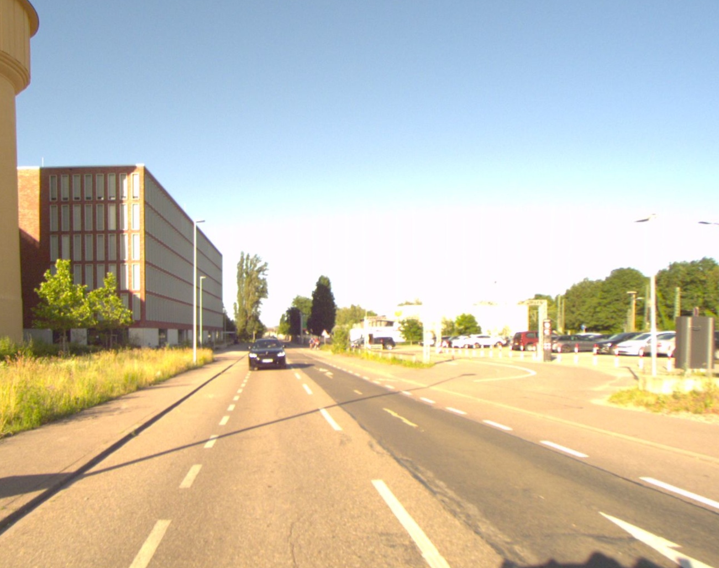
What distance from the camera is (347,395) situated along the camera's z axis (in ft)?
45.6

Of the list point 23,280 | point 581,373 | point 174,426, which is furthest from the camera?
point 23,280

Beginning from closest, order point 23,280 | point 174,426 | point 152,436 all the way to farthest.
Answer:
1. point 152,436
2. point 174,426
3. point 23,280

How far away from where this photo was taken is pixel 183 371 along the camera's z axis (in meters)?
23.6

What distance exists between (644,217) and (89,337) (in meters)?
54.0

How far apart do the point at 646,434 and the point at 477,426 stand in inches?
103

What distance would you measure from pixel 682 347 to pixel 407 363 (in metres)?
15.9

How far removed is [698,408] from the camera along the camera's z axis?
11.4 meters

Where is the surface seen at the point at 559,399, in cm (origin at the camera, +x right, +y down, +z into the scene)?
(501, 306, 1395)

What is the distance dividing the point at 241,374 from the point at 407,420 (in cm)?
1537

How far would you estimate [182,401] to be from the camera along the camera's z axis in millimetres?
13085

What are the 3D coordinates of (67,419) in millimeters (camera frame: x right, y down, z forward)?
(-6145, 2786, 9409)

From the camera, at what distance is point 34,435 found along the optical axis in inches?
305

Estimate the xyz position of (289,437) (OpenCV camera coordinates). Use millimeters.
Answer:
(-1241, 2633, 8340)

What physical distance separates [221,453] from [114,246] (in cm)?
5405

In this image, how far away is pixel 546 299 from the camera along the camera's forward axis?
31.2 m

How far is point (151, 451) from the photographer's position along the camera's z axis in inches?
286

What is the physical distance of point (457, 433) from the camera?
339 inches

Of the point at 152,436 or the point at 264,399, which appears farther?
the point at 264,399

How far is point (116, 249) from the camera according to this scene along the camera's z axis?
2121 inches

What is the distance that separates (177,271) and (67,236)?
17632 mm

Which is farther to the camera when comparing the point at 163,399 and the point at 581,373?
the point at 581,373

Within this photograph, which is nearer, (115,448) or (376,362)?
(115,448)
